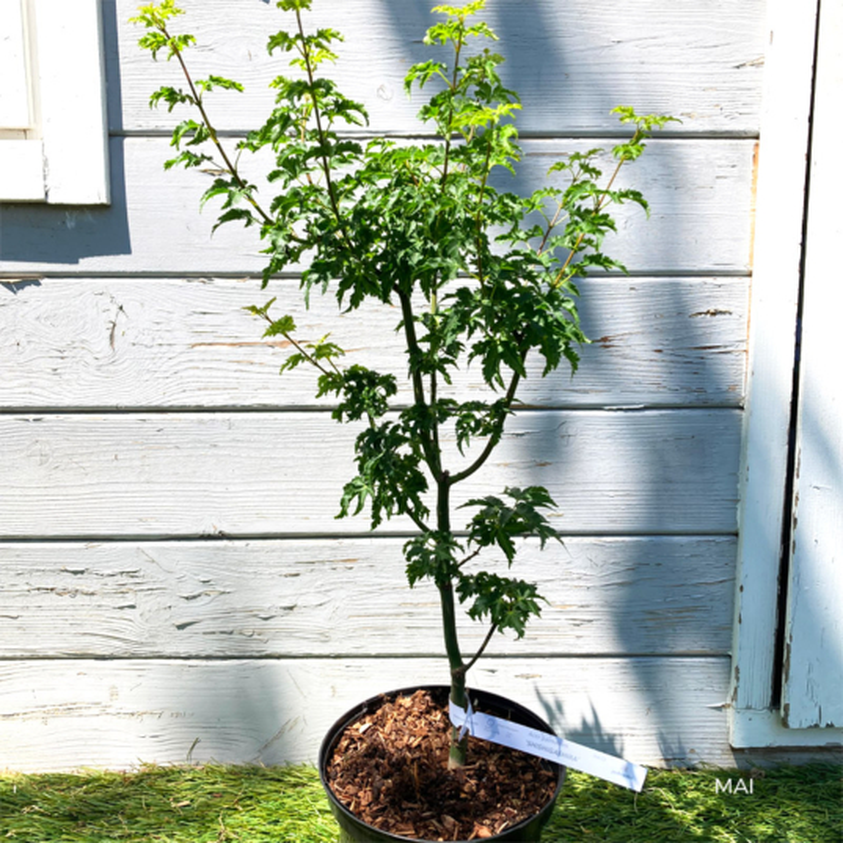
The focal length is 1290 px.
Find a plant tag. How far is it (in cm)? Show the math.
Pixel: (548, 748)
Opposite edges: (449, 710), (644, 779)
Apparent size = sqrt((644 - 449)^2 + (779 - 710)^2) = 207 px
True size: about 17.7 cm
Distance = focal length * true size / apparent size = 1290 * 17.7 / 207 = 110.3 cm
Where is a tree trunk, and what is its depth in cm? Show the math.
Pixel: (452, 625)
Opposite edges: (443, 474), (459, 766)
Apparent size = sqrt((459 - 443)^2 + (766 - 474)^2) = 292 px
True size: about 25.5 cm
Distance = focal length * true size / apparent size = 1290 * 25.5 / 292 = 112.7 cm
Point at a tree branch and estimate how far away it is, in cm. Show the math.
Pixel: (493, 435)
Opposite edges: (457, 482), (526, 355)
Apparent size = sqrt((526 - 457)^2 + (482 - 355)^2) = 145 px
True size: about 11.6 cm
Distance = focal length * true size / apparent size = 1290 * 11.6 / 145 = 103.2 cm
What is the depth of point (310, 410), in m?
1.271
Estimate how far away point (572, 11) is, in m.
1.213
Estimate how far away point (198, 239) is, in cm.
123.9
